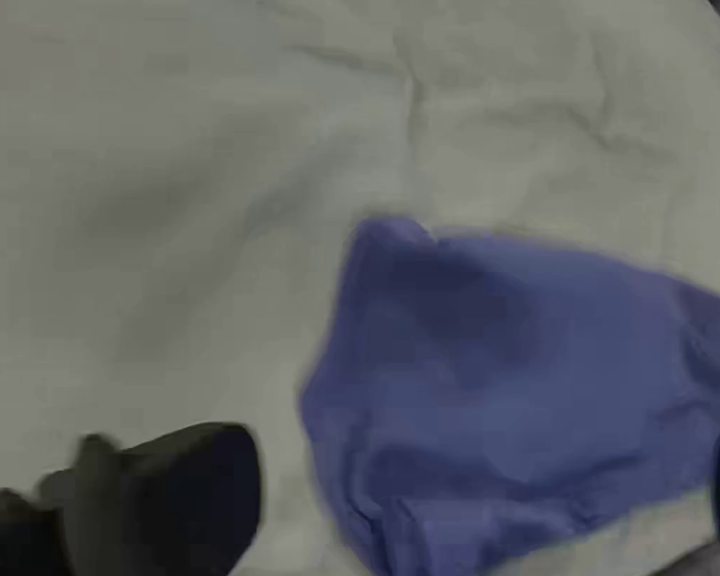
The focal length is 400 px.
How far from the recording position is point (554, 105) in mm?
275

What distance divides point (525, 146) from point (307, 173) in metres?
0.154

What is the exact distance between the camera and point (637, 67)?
35.1 centimetres

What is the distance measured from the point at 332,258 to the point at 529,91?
8.40 inches

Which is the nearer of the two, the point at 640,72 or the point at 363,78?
the point at 363,78

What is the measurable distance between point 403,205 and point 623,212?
7.33 inches

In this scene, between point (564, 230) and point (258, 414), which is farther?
point (564, 230)

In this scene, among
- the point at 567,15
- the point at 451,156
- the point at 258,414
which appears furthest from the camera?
the point at 567,15

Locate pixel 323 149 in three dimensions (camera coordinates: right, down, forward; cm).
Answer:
(-2.2, -7.3, 21.1)

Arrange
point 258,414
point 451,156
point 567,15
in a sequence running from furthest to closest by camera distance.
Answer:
point 567,15 > point 451,156 > point 258,414

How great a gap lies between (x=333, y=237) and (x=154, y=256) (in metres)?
0.087

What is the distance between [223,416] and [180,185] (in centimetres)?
10.6

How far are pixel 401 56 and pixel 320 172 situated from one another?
0.114 metres

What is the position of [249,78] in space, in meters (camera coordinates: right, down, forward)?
(-0.070, -0.115, 0.211)

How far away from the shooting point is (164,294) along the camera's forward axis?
172 mm

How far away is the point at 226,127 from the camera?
0.654 ft

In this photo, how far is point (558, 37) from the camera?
313 millimetres

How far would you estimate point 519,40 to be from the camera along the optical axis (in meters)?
0.291

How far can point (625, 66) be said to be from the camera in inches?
13.43

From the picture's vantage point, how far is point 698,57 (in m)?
0.470

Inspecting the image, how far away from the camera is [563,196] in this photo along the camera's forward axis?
0.248m

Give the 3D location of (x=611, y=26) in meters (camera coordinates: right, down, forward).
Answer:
(0.305, -0.339, 0.369)
